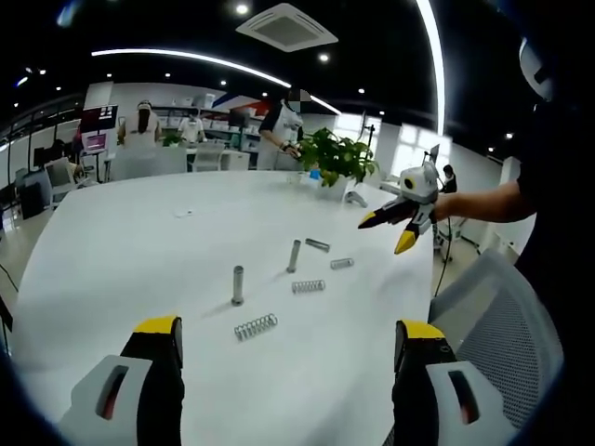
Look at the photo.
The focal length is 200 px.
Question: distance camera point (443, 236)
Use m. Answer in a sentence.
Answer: It's about 2.44 m away.

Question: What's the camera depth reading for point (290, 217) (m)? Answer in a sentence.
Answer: It's roughly 0.58 m from the lens.

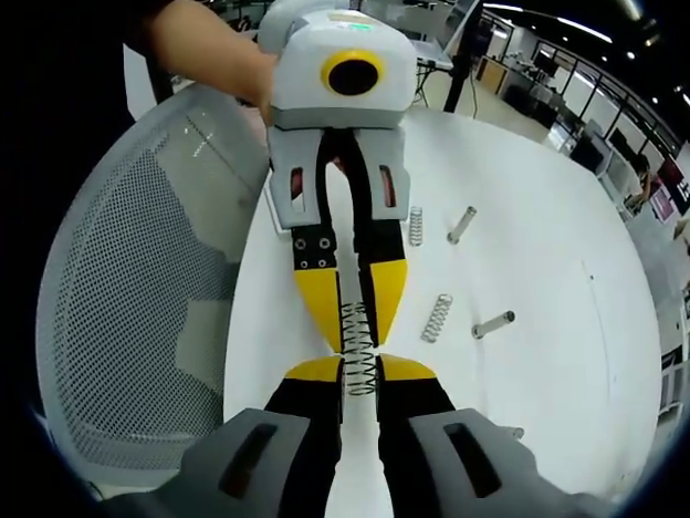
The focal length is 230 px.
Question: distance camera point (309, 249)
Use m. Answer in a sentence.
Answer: It's about 0.12 m away.

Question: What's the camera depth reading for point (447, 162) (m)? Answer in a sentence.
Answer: It's roughly 0.36 m from the lens.

